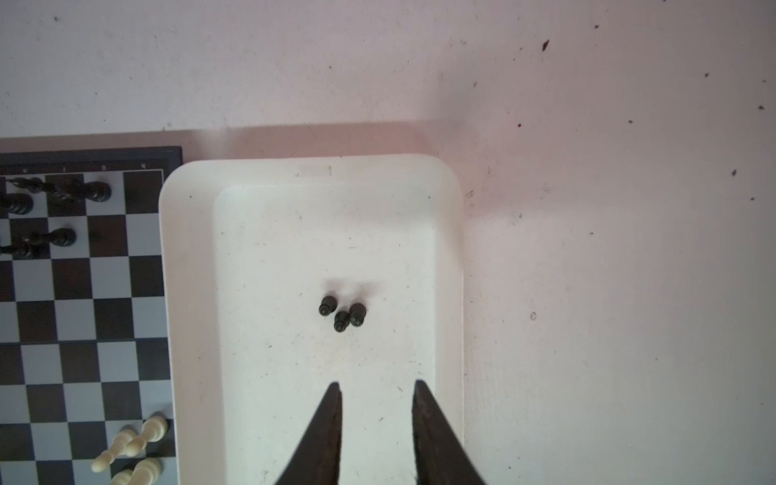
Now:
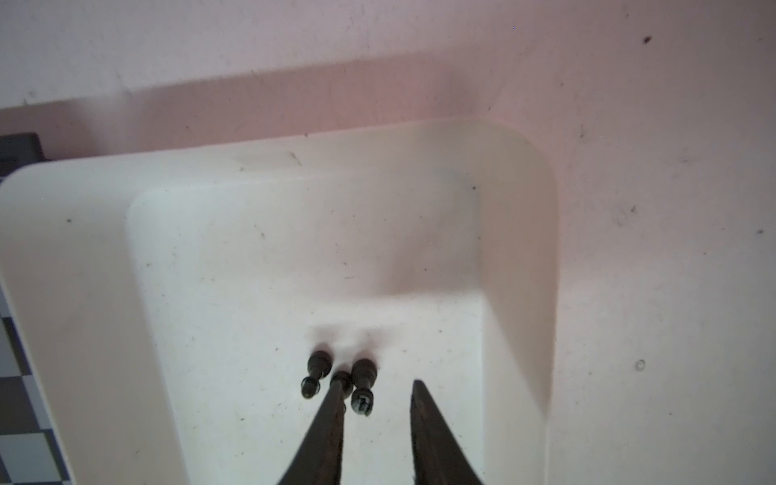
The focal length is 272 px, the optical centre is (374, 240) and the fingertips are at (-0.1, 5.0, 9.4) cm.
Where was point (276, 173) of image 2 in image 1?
[314, 180]
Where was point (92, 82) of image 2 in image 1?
[208, 121]
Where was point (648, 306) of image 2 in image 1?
[534, 277]
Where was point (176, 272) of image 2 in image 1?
[240, 239]
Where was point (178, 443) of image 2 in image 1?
[220, 366]
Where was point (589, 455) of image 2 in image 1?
[506, 382]
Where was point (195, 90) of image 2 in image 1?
[269, 131]
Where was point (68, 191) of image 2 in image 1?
[199, 179]
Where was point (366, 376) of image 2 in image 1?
[359, 311]
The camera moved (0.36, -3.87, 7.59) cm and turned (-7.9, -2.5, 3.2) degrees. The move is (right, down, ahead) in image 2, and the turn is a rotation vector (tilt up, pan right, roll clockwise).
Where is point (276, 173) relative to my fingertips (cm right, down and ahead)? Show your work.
Same point in image 1: (314, 180)
Lens distortion: small
Corrected for the turn = (314, 180) rotated by (7.9, 2.5, -3.2) degrees = (320, 143)
Disparity in x = 320 - 276 = 44 px
Pixels from centre = 320 - 374 = -54 px
Depth = (focal length * move right - pixels from centre * move ahead) / disparity = (272 * 0.36 - (-54) * 7.59) / 44 = (97.92 - (-409.86)) / 44 = 507.78 / 44 = 11.5 cm
Right of the camera = (x - centre x) * depth / focal length = (276 - 374) * 11.5 / 272 = -4.1 cm
Down from the camera = (y - centre y) * depth / focal length = (173 - 240) * 11.5 / 272 = -2.8 cm
From the fingertips = (right, down, depth) - fingertips = (-4.1, -2.8, 11.5) - (-0.1, 5.0, 9.4) = (-4.0, -7.8, 2.1) cm
Would closing now pinch that exact spot? no
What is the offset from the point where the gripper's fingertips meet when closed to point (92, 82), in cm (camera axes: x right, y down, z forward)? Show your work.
Same point in image 1: (208, 121)
Lens distortion: small
Corrected for the turn = (208, 121) rotated by (7.9, 2.5, -3.2) degrees = (205, 87)
Disparity in x = 205 - 92 = 113 px
Pixels from centre = 205 - 374 = -169 px
Depth = (focal length * move right - pixels from centre * move ahead) / disparity = (272 * 0.36 - (-169) * 7.59) / 113 = (97.92 - (-1282.71)) / 113 = 1380.63 / 113 = 12.2 cm
Right of the camera: about -12.6 cm
Down from the camera: about -6.7 cm
From the fingertips = (right, down, depth) - fingertips = (-12.6, -6.7, 12.2) - (-0.1, 5.0, 9.4) = (-12.5, -11.7, 2.8) cm
Would closing now pinch that exact spot? no
